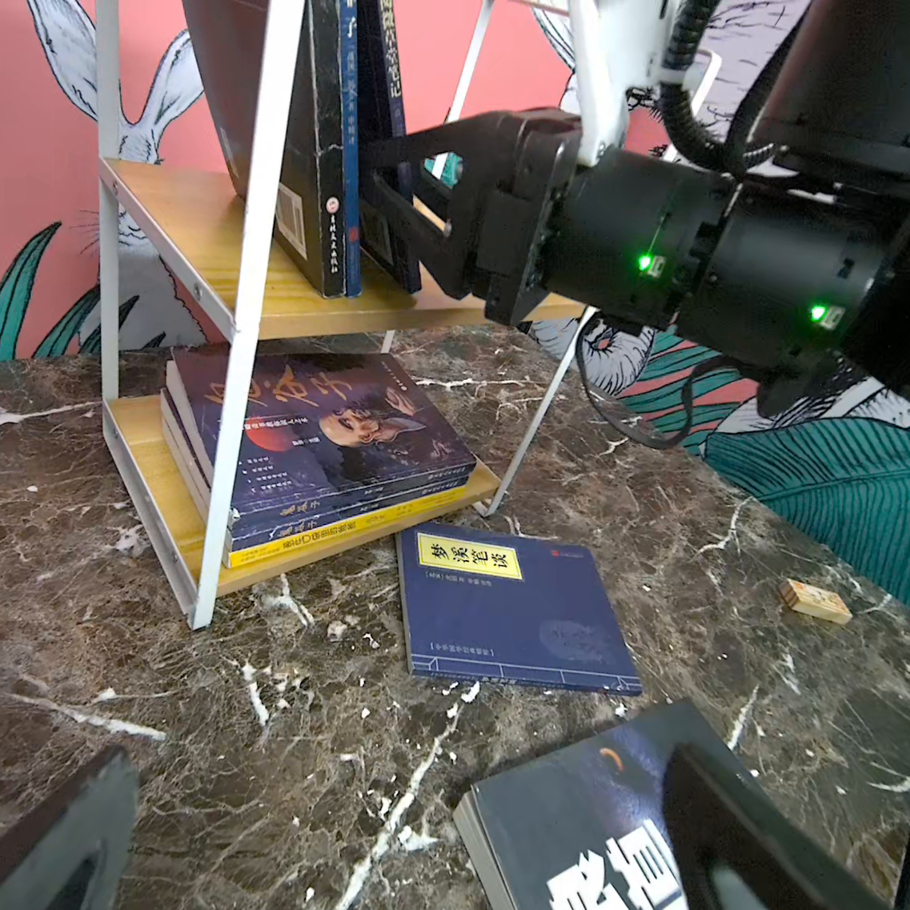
**Question:** To get farther from the navy book at pixel [509, 615], which way should the gripper slide sideways in the camera's view, left or right?
**Answer:** Left

**Question:** Considering only the navy book at pixel [509, 615] and the black book at pixel [381, 105], is the navy book at pixel [509, 615] in the foreground or the background?
**Answer:** The background

